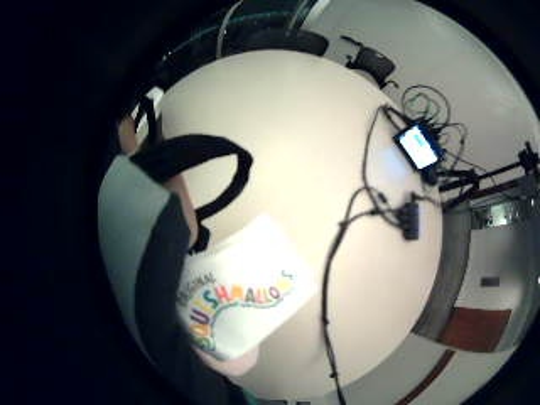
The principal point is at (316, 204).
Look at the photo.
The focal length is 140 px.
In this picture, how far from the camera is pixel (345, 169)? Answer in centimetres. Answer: 24.4
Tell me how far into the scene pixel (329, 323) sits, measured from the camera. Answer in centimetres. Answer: 17.4
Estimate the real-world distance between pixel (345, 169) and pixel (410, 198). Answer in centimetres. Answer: 17.6
